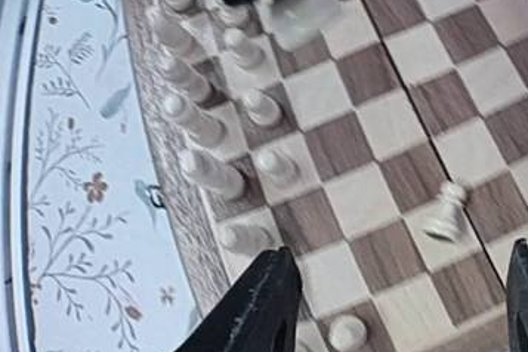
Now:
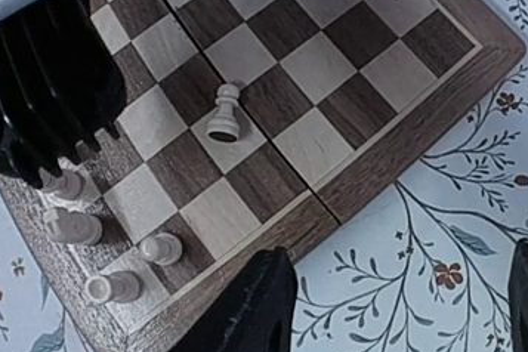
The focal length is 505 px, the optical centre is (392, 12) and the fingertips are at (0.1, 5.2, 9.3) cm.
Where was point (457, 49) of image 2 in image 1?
out of view
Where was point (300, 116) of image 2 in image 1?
[519, 227]
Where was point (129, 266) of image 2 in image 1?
[300, 338]
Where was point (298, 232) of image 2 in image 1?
[486, 341]
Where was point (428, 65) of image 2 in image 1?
out of view
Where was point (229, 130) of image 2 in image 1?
[449, 233]
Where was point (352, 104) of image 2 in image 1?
out of view
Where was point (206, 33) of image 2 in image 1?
[438, 119]
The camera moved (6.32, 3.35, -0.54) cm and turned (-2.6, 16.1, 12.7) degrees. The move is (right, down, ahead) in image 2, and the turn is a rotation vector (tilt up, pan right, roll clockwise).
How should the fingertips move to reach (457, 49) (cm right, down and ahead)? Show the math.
In image 1: out of view, so can't triangulate
Depth ~ 27.5 cm
Right of the camera = (x - centre x) * depth / focal length = (457 - 392) * 27.5 / 505 = 3.5 cm
Down from the camera = (y - centre y) * depth / focal length = (49 - 12) * 27.5 / 505 = 2.0 cm
From the fingertips = (right, down, depth) - fingertips = (3.5, 2.0, 27.5) - (0.1, 5.2, 9.3) = (3.4, -3.2, 18.2) cm
Between the fingers? no
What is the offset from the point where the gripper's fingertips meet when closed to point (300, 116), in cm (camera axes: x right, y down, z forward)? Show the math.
In image 1: (519, 227)
Lens distortion: too large to triangulate
Depth ~ 24.7 cm
Right of the camera ~ -4.6 cm
Down from the camera ~ 5.2 cm
From the fingertips = (right, down, depth) - fingertips = (-4.6, 5.2, 24.7) - (0.1, 5.2, 9.3) = (-4.7, 0.0, 15.4) cm
Between the fingers? no
